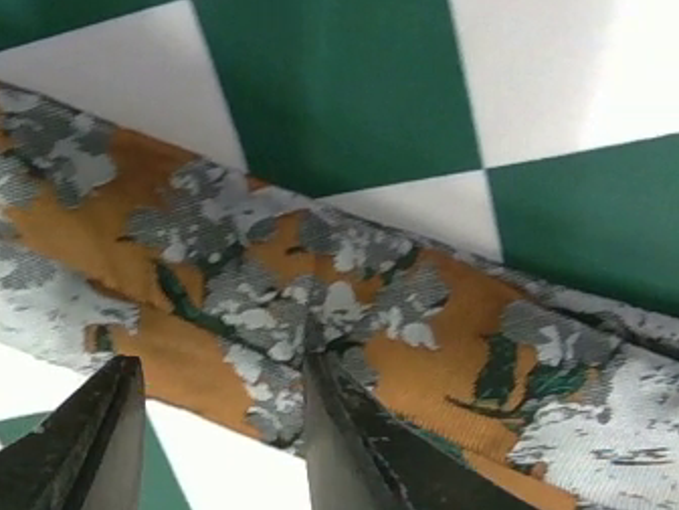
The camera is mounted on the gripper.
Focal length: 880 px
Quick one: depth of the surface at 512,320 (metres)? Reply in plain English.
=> It's 0.144m away.
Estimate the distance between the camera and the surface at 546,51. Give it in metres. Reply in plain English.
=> 0.132m from the camera.
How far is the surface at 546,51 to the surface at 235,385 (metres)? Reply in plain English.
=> It comes to 0.078m.
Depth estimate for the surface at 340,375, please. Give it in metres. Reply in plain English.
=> Close to 0.134m.
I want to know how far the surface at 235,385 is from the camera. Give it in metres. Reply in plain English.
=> Estimated at 0.160m.
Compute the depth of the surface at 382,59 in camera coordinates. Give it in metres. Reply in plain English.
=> That's 0.134m.
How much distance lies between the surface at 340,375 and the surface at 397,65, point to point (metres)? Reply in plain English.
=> Just about 0.048m.
